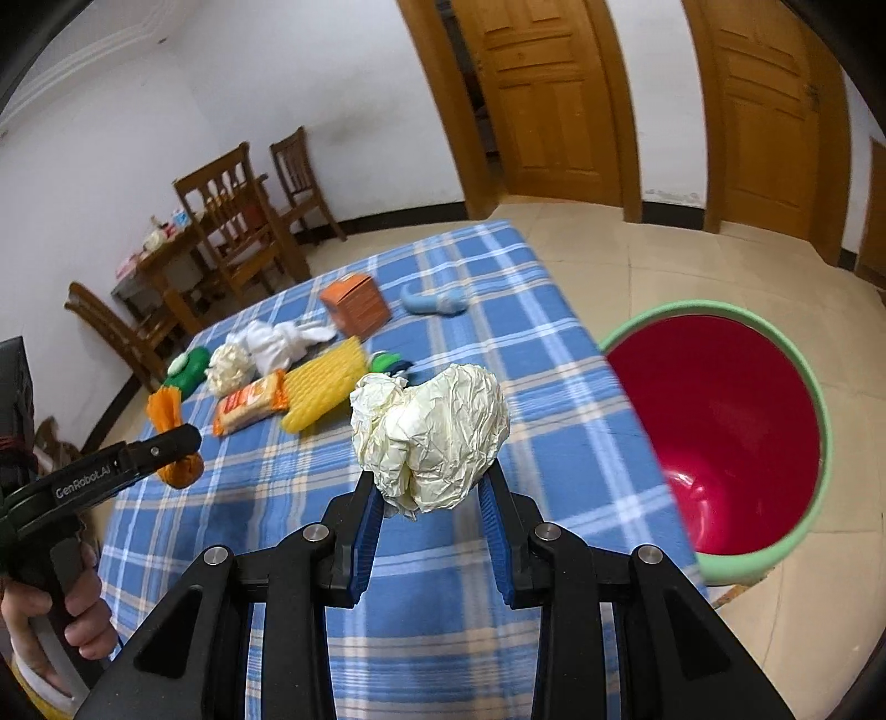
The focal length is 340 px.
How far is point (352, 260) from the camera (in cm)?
196.4
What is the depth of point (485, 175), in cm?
177.2
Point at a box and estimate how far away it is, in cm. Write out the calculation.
Position in the image: (355, 303)
Endpoints: (340, 278), (372, 333)
Apparent size = √((372 - 340)² + (333 - 278)²) = 64 px
Actual size ≈ 6.1 cm
Distance = focal length · actual size / apparent size = 340 · 6.1 / 64 = 32.4 cm
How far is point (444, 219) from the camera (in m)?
1.95
